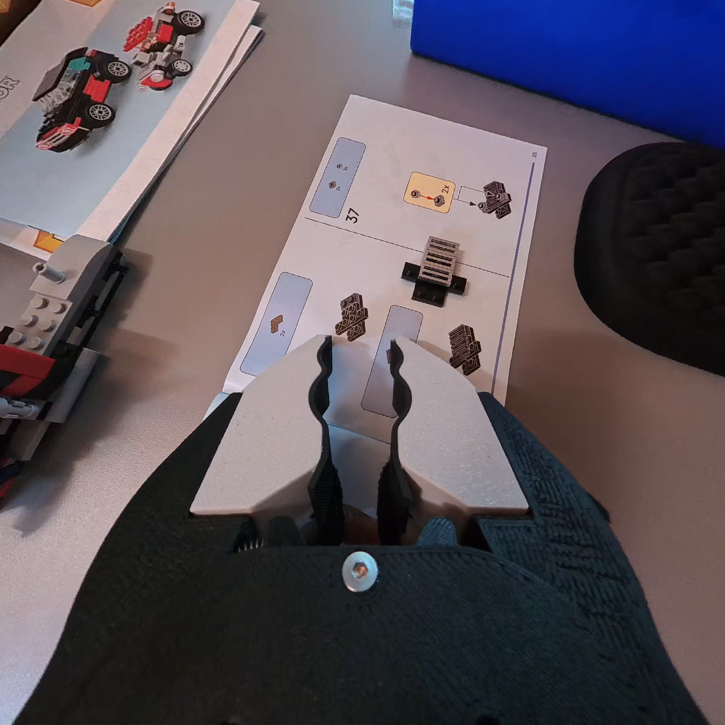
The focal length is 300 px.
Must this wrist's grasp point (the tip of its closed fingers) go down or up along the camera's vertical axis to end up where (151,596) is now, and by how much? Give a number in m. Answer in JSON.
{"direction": "down", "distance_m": 0.048}

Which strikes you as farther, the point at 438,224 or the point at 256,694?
the point at 438,224

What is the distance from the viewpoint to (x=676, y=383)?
151 millimetres

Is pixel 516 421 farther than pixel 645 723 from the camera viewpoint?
Yes

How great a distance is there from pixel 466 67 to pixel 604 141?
0.325 feet

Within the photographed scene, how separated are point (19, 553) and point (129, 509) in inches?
4.36

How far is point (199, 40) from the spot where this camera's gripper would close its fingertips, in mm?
224

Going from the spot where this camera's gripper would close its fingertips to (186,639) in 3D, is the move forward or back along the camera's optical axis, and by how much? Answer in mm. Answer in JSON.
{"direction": "back", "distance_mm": 101}

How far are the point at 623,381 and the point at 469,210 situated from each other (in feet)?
0.390

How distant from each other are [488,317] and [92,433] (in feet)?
0.623

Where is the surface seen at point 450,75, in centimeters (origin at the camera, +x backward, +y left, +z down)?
(-19.8, -5.8, -18.7)

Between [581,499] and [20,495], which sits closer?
[581,499]

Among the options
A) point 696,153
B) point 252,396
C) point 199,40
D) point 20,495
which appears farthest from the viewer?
point 199,40

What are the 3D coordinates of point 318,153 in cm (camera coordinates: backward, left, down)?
(-17.7, 2.5, -12.2)

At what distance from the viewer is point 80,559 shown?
0.390 ft

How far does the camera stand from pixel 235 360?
0.469 ft

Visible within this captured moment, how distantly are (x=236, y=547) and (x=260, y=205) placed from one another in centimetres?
16.5

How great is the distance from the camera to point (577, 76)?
0.174 metres

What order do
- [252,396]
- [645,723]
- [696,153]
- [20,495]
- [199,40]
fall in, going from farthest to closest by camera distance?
[199,40] > [696,153] > [20,495] > [252,396] > [645,723]

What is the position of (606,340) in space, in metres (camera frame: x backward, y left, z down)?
(-0.155, -0.124, -0.011)

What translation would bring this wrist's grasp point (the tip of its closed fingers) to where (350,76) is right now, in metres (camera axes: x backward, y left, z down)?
(-0.050, 0.007, -0.172)

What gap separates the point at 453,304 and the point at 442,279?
1.5cm

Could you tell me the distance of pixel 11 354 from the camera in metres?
0.100

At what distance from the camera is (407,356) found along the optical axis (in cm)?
11.1

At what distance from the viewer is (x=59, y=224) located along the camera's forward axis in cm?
15.2

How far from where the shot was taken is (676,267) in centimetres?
14.5

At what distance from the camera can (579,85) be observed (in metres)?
0.179
